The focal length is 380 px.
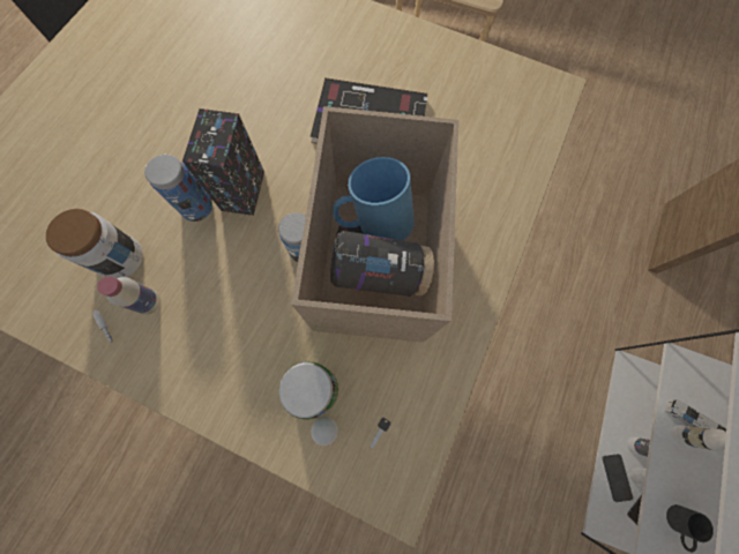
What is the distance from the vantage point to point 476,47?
87.7 cm

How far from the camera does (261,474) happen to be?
139.1cm

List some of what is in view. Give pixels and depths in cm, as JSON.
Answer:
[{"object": "jar", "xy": [94, 244], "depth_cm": 59.0}, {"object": "mug", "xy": [380, 188], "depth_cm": 63.0}]

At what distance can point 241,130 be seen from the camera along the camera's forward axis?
62.8 cm

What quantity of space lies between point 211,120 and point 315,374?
43.2cm

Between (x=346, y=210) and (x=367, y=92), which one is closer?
(x=346, y=210)

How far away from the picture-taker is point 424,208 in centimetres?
75.2

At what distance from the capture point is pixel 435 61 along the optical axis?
2.830 feet

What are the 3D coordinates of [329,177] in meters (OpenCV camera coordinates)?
(-0.068, -0.170, 0.643)

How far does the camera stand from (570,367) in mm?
1527

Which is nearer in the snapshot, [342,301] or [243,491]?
[342,301]

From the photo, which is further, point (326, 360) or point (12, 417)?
point (12, 417)

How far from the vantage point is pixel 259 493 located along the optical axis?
1373 millimetres

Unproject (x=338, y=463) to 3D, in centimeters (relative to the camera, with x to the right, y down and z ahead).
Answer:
(-5.0, 30.6, 61.9)

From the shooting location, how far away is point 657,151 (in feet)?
6.011

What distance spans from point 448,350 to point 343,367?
190 millimetres

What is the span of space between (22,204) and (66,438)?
3.616 feet

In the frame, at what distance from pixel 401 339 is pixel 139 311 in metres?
0.459
